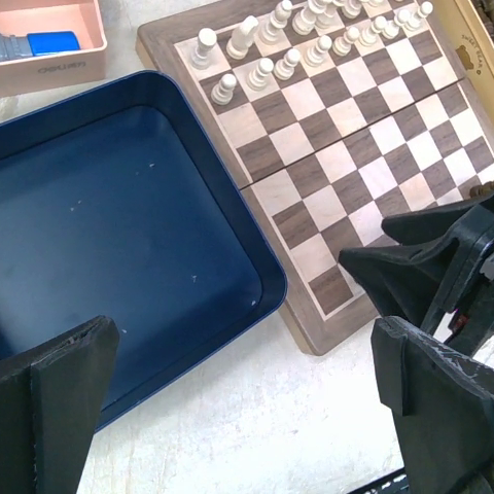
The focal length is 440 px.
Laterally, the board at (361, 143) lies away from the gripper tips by 3.3 inches to the right.
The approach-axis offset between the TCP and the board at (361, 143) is 9.7 inches.
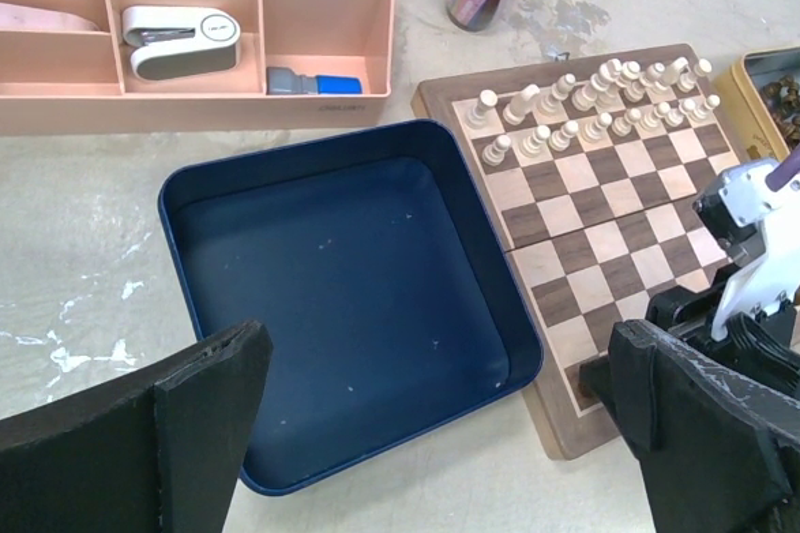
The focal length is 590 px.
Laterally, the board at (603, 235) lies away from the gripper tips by 4.1 inches to the right.
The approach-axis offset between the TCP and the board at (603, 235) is 8.6 inches.
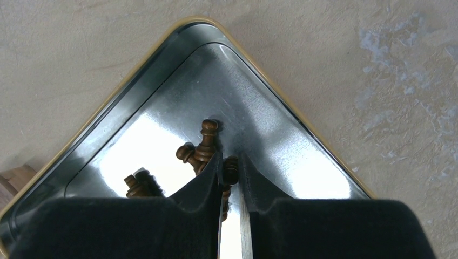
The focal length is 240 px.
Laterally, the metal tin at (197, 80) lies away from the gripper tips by 0.9 inches to the left.
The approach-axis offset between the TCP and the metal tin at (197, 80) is 2.0 inches.
